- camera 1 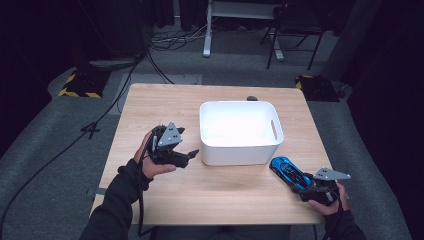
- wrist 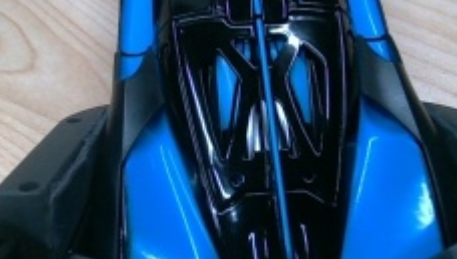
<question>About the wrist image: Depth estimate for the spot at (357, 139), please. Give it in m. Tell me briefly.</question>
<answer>The depth of the spot at (357, 139) is 0.075 m.</answer>
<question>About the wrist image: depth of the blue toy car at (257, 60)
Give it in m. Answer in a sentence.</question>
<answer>From the look of it, the blue toy car at (257, 60) is 0.076 m from the camera.</answer>
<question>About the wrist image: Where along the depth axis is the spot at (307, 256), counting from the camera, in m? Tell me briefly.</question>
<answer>The depth of the spot at (307, 256) is 0.067 m.</answer>
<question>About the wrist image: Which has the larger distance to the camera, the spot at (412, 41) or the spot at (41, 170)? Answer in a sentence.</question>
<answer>Between the spot at (41, 170) and the spot at (412, 41), the one that lies farther from the camera is the spot at (412, 41).</answer>
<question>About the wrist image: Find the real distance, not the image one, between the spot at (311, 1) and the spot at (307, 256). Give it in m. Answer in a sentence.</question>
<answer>Going straight from the spot at (311, 1) to the spot at (307, 256) covers 0.046 m.</answer>
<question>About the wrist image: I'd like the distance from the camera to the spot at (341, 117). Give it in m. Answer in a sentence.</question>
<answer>The spot at (341, 117) appears at a camera distance of 0.075 m.</answer>
